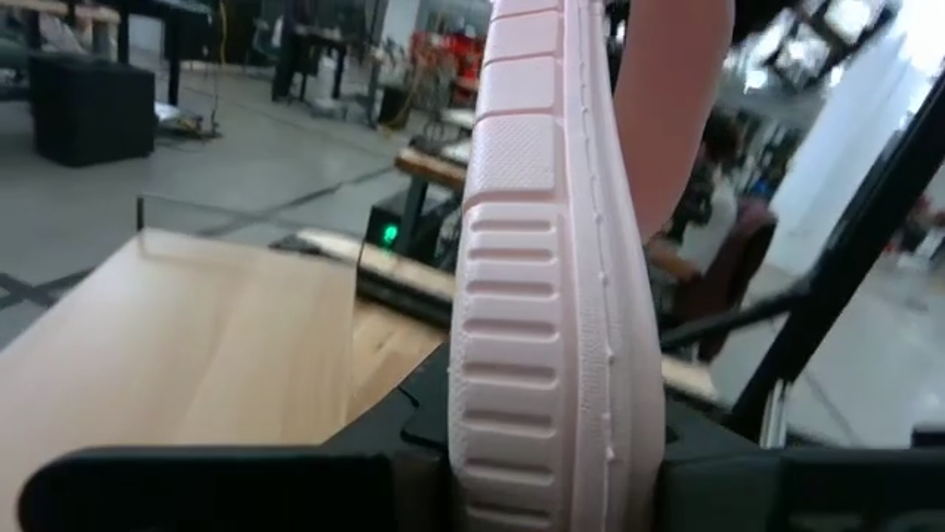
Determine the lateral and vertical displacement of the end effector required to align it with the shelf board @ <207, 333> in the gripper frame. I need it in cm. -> It's 20.2 cm to the left and 10.3 cm down in the gripper's frame.
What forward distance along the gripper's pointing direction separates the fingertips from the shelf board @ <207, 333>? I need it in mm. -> The shelf board @ <207, 333>: 206 mm.
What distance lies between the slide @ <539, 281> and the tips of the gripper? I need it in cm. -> Close to 4.8 cm.
